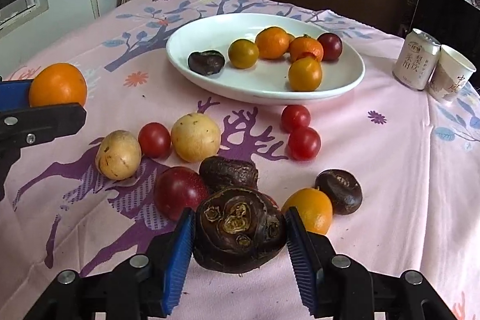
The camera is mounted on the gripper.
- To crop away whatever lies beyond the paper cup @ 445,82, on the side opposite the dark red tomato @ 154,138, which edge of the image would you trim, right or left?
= right
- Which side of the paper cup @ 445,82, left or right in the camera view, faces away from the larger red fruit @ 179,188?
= right
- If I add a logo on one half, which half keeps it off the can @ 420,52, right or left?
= left
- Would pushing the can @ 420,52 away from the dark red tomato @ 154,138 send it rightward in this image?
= yes
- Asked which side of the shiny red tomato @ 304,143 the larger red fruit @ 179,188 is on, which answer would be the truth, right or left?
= left
